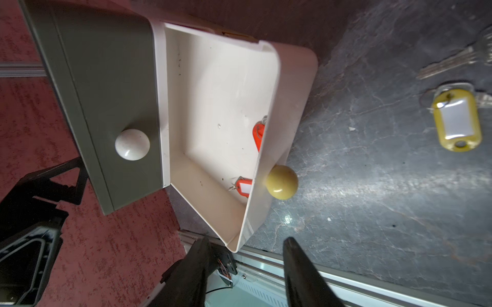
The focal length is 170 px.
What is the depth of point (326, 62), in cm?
19.4
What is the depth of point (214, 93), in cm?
22.2
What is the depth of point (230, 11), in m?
0.26
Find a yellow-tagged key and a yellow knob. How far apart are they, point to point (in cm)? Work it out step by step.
Yellow-tagged key: pixel (446, 118), depth ≈ 14.4 cm
Yellow knob: pixel (282, 182), depth ≈ 14.8 cm
Offset across the image ≈ 14.5 cm
Depth offset = 14.8 - 14.4 = 0.4 cm
Straight-line distance = √(offset across the image² + depth offset²) = √(14.5² + 0.4²) = 14.5 cm
